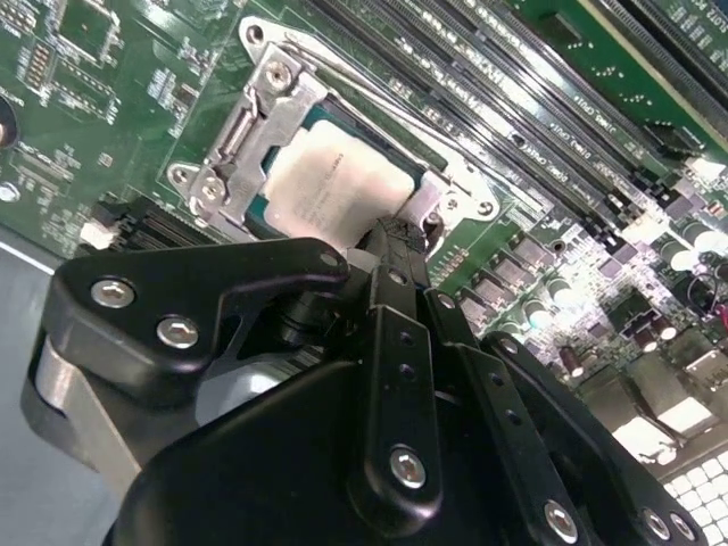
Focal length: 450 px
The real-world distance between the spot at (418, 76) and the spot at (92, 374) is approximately 4.7 inches.
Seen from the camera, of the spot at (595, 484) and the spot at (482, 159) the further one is the spot at (482, 159).
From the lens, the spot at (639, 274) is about 6.6 inches away.
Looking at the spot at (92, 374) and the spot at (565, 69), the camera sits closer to the spot at (92, 374).
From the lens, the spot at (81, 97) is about 5.9 inches away.
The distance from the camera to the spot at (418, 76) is 5.5 inches.
